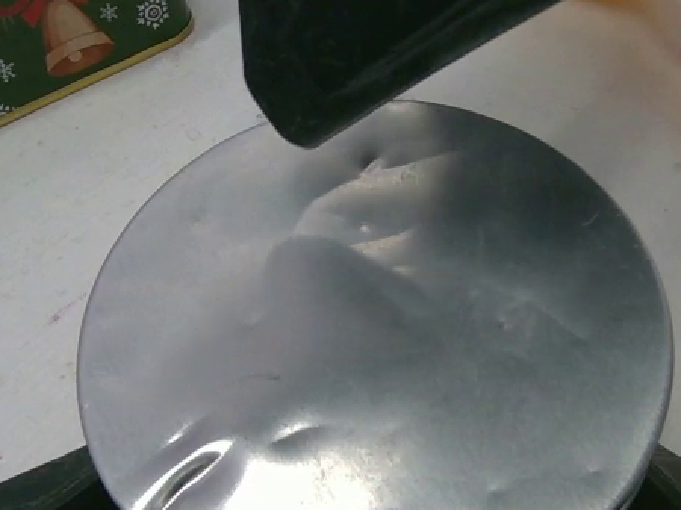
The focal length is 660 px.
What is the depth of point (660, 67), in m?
0.215
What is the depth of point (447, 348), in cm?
8.6
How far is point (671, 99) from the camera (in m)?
0.207
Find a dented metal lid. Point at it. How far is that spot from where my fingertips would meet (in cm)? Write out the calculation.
Where the fingertips would meet: at (391, 412), depth ~ 14.9 cm
Dented metal lid: at (374, 360), depth ~ 8.5 cm
Ahead = object depth - fingertip depth = 8.5 - 14.9 = -6.4 cm
Right of the fingertips ~ 0.0 cm
Down from the fingertips ~ -1.4 cm
Distance = sqrt(ahead**2 + right**2 + down**2) = sqrt((-6.4)**2 + 0.0**2 + (-1.4)**2) = 6.6 cm
